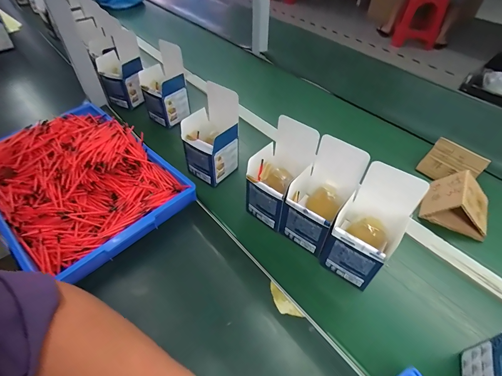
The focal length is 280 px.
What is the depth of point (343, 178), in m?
0.43
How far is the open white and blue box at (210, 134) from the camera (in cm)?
58.8
